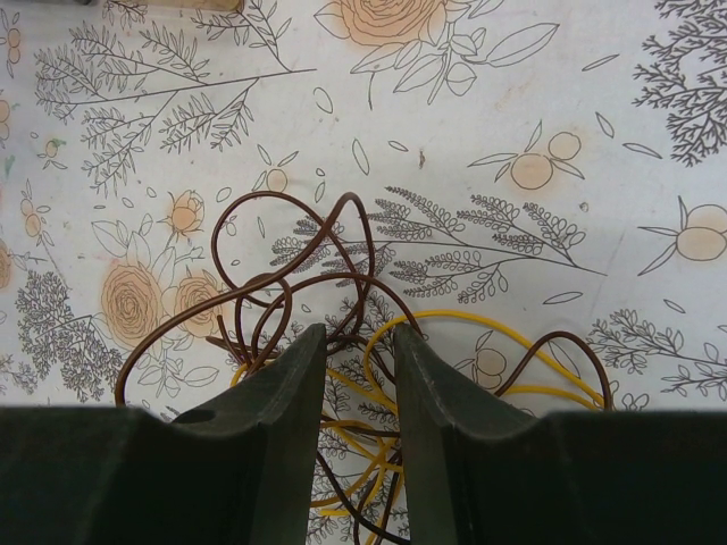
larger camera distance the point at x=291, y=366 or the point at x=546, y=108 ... the point at x=546, y=108
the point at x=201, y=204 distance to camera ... 182 millimeters
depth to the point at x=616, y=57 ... 120 millimeters
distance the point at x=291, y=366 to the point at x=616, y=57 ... 118 millimeters
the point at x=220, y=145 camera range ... 175 millimeters
